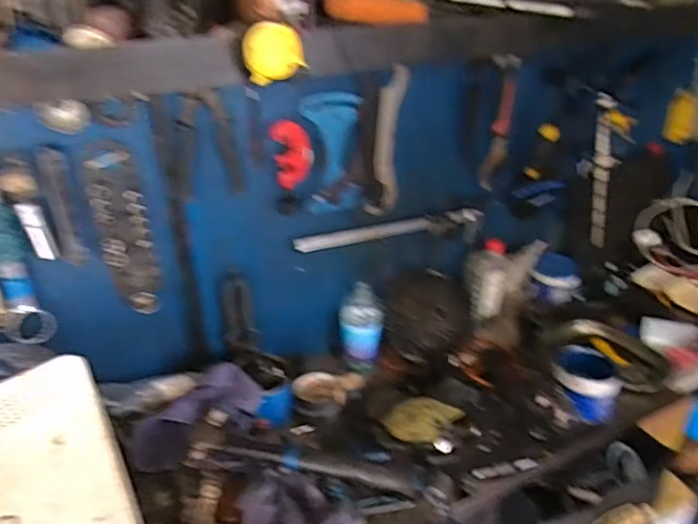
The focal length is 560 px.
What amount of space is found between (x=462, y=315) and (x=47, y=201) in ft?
2.520

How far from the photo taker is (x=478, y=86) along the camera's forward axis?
1.024 meters

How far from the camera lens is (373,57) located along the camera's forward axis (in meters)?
0.667

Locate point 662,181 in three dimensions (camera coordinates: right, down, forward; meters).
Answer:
(0.735, -0.189, 1.293)

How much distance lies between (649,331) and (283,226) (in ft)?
2.507

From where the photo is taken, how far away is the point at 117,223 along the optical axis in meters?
0.793

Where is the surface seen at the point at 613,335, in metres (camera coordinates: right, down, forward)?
(0.540, 0.151, 1.125)

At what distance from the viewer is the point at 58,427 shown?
743 mm

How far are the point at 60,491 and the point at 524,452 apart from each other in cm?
66.3

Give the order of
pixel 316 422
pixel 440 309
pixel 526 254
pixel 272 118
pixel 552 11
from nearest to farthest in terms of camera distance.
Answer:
pixel 552 11, pixel 272 118, pixel 316 422, pixel 440 309, pixel 526 254

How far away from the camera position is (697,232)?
1.285 metres

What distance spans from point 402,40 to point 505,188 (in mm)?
539

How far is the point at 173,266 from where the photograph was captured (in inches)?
34.93

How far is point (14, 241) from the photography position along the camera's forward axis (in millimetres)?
754

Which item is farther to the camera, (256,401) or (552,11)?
(256,401)

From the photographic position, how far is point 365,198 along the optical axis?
99.3cm

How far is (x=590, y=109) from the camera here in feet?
3.657

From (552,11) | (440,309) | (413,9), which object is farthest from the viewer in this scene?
(440,309)

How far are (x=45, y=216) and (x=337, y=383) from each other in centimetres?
51.9

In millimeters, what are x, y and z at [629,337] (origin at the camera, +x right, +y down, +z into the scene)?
(569, 153, 1116)

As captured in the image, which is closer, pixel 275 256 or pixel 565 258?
pixel 275 256

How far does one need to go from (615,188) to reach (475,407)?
69.5 cm
